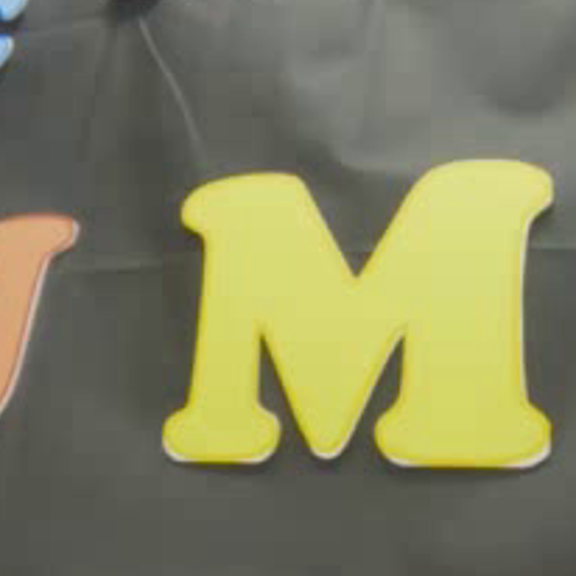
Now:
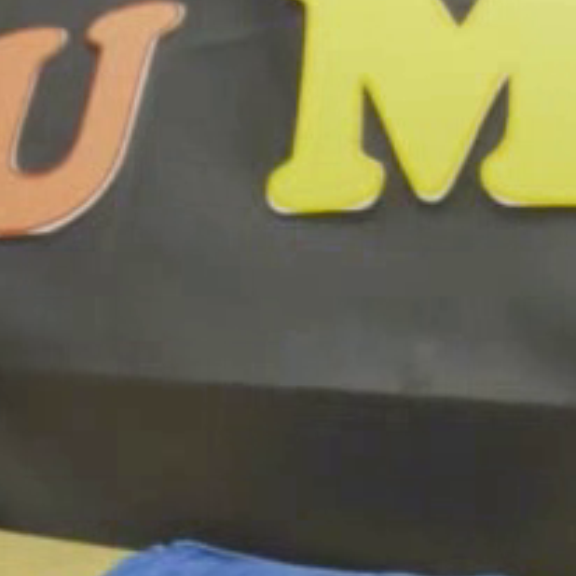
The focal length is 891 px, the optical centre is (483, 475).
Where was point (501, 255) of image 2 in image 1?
[394, 511]
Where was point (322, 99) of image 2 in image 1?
[219, 345]
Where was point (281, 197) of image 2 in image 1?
[176, 444]
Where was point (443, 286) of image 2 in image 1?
[337, 540]
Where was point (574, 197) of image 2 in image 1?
[464, 458]
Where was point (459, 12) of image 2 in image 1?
[356, 262]
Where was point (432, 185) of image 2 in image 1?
[326, 442]
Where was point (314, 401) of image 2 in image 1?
out of view
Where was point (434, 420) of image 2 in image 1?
out of view
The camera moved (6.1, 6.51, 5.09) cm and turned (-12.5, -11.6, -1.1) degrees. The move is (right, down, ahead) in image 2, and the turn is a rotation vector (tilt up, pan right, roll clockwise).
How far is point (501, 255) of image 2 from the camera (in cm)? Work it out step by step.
In image 1: (394, 511)
Lens distortion: too large to triangulate
Depth by eye: about 70.1 cm
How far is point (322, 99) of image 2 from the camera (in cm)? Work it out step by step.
In image 1: (219, 345)
Lens distortion: too large to triangulate
Depth by eye: about 73.3 cm
